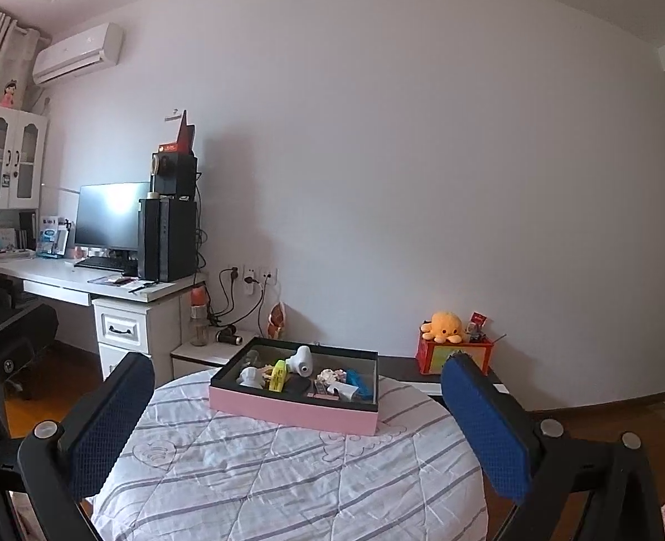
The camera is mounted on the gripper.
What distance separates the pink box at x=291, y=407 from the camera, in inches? Maybe 20.0 in.
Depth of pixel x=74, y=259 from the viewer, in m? Around 1.658 m.
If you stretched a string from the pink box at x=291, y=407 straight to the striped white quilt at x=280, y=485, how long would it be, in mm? Somewhere around 151 mm.
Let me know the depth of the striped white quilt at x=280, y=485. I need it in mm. It's about 368 mm away.
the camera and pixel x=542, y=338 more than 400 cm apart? Nope.
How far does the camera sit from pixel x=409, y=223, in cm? Pixel x=409, y=223 sits about 157.5 cm away.
